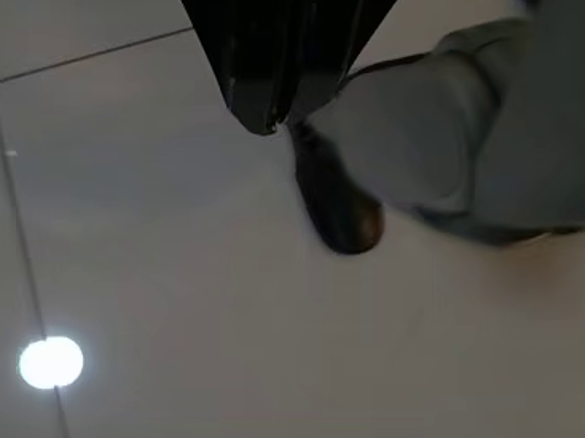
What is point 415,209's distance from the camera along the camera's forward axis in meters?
0.34

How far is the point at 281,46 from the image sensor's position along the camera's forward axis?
77 millimetres

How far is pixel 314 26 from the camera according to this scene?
0.244 feet

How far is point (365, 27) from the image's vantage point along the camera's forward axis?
79 millimetres

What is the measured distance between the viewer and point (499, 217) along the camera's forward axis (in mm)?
255

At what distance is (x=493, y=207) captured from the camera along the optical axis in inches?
9.95

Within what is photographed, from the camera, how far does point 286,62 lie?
0.08 meters

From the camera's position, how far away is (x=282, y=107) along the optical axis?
9.0cm

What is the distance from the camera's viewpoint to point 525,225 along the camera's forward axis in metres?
0.25
